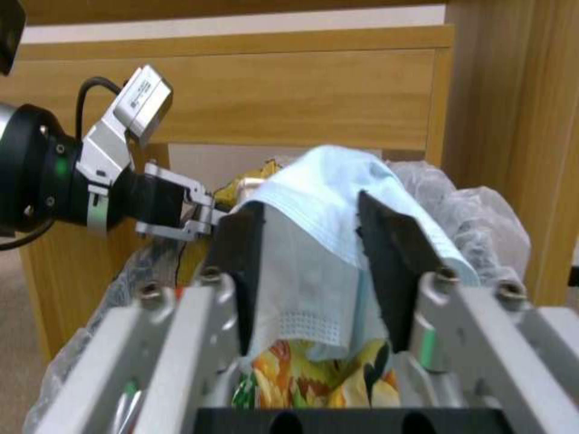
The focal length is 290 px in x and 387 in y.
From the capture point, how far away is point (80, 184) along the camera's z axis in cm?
20.8

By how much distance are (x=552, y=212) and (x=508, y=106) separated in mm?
124

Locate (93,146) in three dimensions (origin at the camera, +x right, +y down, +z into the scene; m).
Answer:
(-0.140, -0.037, 0.208)

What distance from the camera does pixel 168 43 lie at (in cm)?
31.6

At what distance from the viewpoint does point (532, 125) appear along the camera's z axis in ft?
1.043

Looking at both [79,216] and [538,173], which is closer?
[79,216]

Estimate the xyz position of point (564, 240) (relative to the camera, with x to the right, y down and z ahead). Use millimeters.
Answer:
(268, 19, 283)

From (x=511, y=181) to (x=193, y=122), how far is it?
1.269ft

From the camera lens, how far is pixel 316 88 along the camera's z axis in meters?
0.311

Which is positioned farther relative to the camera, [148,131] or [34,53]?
[34,53]

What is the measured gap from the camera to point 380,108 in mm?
305

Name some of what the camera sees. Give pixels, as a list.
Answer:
- limp mask [325,223]

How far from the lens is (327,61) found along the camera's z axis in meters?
0.303

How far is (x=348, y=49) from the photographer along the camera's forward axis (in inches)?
11.61

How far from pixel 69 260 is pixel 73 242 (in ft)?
0.084

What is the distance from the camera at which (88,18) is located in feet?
2.186

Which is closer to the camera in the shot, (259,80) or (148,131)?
(148,131)

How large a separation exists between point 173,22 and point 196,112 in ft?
1.458
